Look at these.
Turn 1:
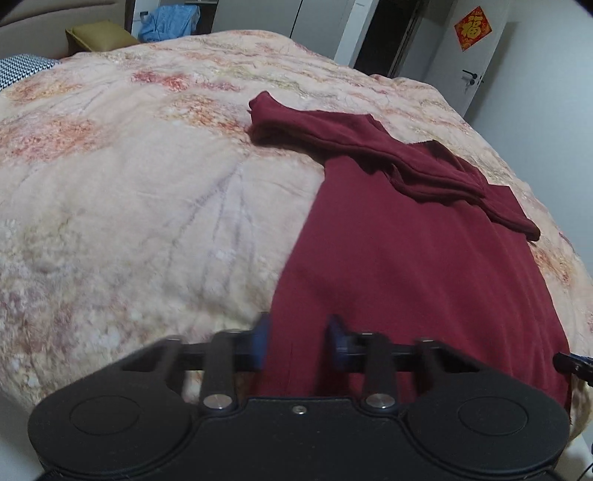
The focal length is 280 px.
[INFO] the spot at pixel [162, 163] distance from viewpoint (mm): 215
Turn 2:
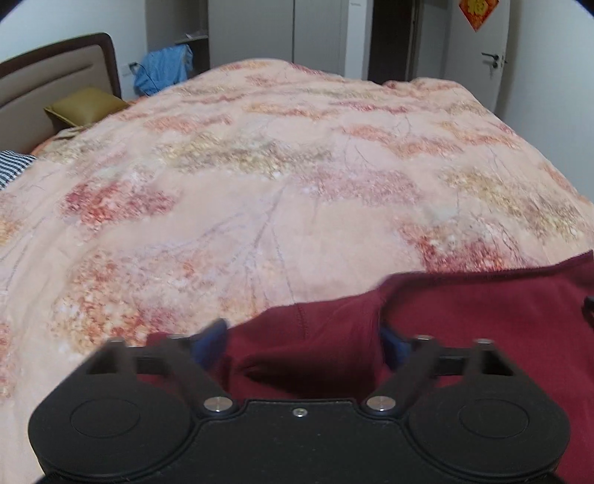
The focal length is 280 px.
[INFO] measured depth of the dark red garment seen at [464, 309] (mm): 205
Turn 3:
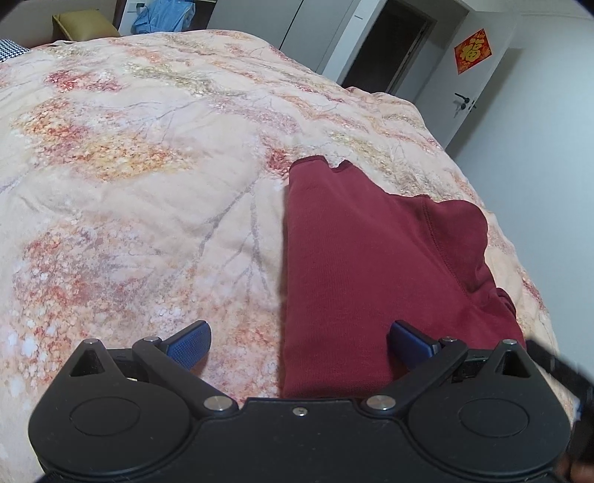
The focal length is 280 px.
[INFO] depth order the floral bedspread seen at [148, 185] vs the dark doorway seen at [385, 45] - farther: dark doorway
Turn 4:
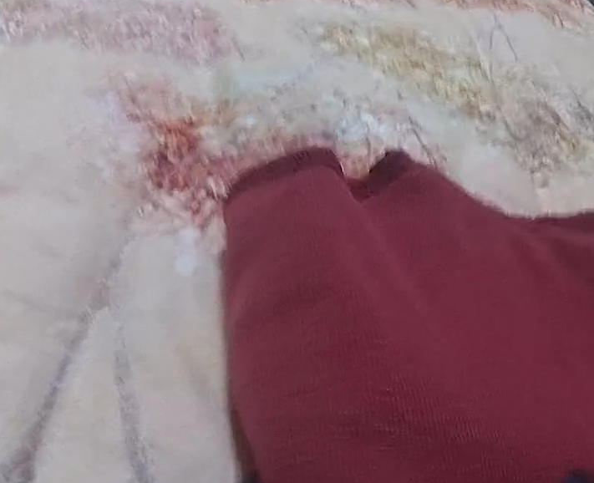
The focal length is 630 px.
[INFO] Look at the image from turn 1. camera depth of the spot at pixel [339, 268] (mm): 182
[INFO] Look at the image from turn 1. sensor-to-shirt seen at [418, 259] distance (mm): 218
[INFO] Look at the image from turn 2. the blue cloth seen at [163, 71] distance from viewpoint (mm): 1739
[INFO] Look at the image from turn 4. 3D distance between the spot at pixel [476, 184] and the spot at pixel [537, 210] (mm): 41
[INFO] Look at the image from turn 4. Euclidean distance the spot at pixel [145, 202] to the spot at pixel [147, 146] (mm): 41
